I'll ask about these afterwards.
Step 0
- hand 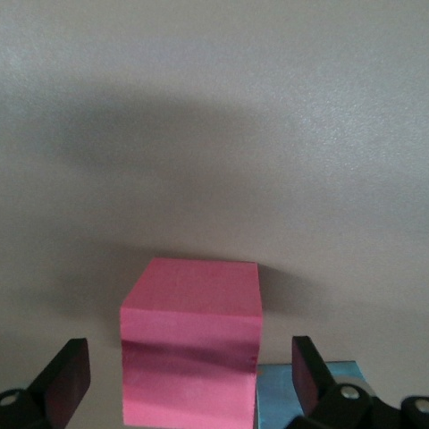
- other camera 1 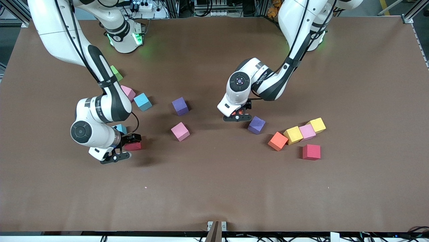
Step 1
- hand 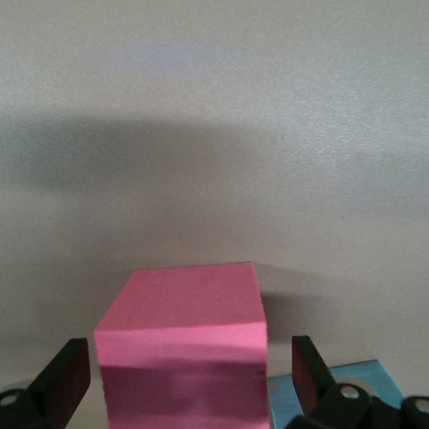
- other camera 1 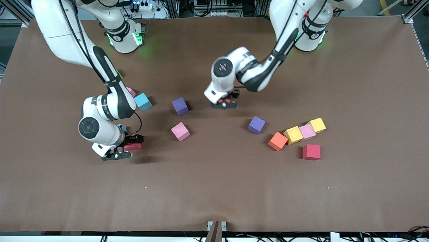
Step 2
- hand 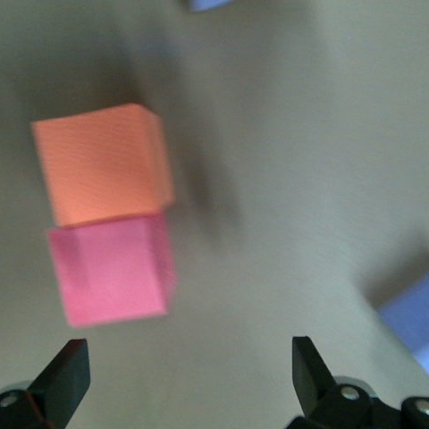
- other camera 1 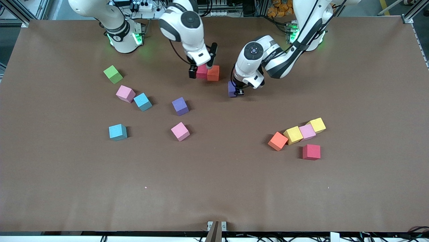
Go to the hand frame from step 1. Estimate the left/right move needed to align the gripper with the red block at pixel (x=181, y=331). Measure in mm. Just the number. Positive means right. -1
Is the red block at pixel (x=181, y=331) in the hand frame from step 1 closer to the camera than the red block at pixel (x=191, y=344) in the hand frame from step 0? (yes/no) yes
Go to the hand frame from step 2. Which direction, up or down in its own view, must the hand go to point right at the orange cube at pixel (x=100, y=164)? up
